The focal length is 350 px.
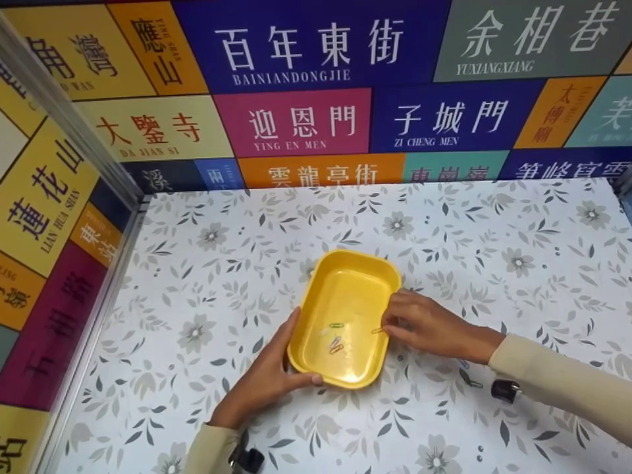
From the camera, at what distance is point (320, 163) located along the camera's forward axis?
32.28 inches

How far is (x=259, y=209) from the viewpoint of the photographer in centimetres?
83.8

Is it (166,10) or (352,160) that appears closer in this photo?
(166,10)

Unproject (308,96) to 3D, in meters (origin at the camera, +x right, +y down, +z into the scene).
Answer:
(-0.015, -0.270, 0.673)

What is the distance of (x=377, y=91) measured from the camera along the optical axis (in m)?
0.651

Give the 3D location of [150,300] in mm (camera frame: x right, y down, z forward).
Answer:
(-347, 135, 735)

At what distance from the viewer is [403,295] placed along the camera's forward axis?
1.841 feet

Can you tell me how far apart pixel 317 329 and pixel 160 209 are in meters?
0.506

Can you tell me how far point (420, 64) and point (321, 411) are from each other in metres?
0.619

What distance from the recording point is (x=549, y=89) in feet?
2.076

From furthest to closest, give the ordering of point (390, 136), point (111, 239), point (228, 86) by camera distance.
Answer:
point (111, 239) > point (390, 136) > point (228, 86)

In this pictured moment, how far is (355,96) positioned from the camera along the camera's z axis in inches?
26.27

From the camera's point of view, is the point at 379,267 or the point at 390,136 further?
the point at 390,136

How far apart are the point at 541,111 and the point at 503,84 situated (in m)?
0.108

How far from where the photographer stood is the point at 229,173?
860 millimetres

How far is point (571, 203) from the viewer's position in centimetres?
77.5

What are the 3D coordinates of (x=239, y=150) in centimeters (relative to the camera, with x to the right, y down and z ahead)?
(-17.5, -19.5, 80.0)

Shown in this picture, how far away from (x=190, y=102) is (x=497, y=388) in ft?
2.388

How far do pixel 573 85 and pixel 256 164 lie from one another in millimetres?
653

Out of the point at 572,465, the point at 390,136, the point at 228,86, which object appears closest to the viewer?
the point at 572,465

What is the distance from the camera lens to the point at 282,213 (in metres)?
0.827

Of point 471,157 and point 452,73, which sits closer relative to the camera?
point 452,73

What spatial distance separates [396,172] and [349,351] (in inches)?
17.02
